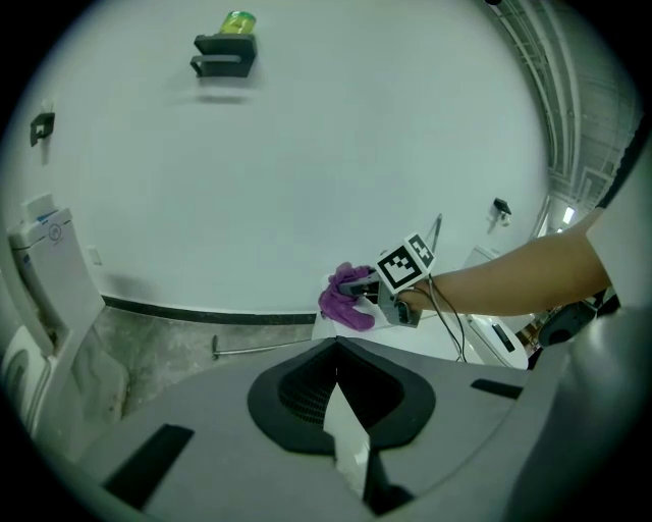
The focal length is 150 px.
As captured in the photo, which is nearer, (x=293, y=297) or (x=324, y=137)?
(x=324, y=137)

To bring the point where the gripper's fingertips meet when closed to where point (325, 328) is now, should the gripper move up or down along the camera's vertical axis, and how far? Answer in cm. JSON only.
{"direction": "down", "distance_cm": 11.6}

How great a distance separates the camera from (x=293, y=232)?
567 millimetres

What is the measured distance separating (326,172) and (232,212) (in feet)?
1.132

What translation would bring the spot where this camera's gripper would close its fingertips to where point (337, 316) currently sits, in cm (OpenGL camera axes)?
(0.6, -6.6, -21.9)

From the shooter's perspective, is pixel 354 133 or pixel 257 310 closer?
pixel 354 133

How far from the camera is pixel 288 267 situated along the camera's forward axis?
643 mm

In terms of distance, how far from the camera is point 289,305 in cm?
76.5

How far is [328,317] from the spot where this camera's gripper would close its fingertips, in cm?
25.0

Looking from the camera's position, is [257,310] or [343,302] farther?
[257,310]

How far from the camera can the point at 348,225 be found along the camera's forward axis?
24.22 inches

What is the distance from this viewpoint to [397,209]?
634 mm

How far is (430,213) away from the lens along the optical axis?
2.287 ft

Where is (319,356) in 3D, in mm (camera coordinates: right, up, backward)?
(-7, -58, -87)

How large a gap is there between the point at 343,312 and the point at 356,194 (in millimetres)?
433

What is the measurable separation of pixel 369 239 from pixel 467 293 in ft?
1.708

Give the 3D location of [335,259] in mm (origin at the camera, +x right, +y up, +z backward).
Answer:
(19, 14, -689)

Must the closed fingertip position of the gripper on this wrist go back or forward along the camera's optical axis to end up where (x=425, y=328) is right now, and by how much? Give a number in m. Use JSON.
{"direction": "forward", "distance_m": 0.255}

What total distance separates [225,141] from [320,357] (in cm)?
57.5

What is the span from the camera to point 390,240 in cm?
71.8

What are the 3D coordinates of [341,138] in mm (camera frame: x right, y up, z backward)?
(34, 406, -423)

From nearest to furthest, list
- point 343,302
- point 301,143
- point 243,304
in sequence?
point 343,302, point 301,143, point 243,304

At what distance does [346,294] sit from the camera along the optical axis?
0.324 meters

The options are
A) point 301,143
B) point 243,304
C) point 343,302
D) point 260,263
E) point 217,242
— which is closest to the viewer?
point 343,302

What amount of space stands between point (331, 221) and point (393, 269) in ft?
1.337

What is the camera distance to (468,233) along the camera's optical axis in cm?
88.9

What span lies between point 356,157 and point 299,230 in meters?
0.335
